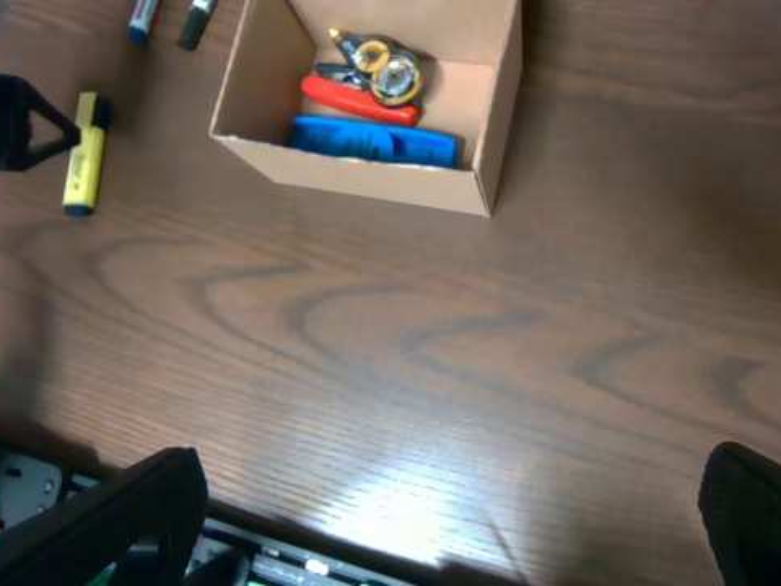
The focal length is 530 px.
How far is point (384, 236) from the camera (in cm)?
43.3
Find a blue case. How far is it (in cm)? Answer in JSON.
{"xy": [339, 137], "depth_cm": 42.2}
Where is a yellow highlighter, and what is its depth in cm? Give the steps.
Position in the image: (91, 108)
Edge pixels: (76, 215), (96, 92)
Size in the image = √((96 − 76)² + (215 − 92)²) = 125 px
Real size ≈ 11.5 cm
Depth = focal length × real size ÷ size in the image = 530 × 11.5 ÷ 125 = 48.8 cm
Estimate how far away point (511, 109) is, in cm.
41.2
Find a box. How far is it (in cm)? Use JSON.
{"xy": [458, 31], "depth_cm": 40.9}
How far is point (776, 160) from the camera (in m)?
0.394
